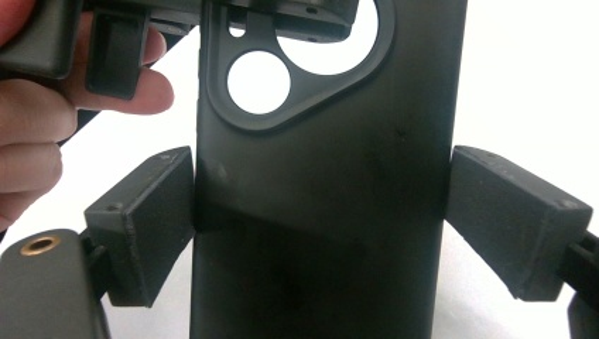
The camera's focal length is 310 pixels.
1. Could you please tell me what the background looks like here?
A plain, bright white surface.
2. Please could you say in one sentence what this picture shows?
A black phone case is positioned between two dark gripper pads, with a person's hand and a black device near the top left.
3. Would you say the case @ [325, 212] sits under 50 millimeters away from the camera? (Y/N)
N
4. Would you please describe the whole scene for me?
A dark, flat phone case with round cutouts at its top sits between the two black pads of a gripper. At the upper left, a person's fingers can be seen next to a black device or tool that overlaps the top of the case. Everything is set against a bright white background.
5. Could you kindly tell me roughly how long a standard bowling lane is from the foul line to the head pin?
It is 60 feet, or about 18.3 metres, from the foul line to the head pin.
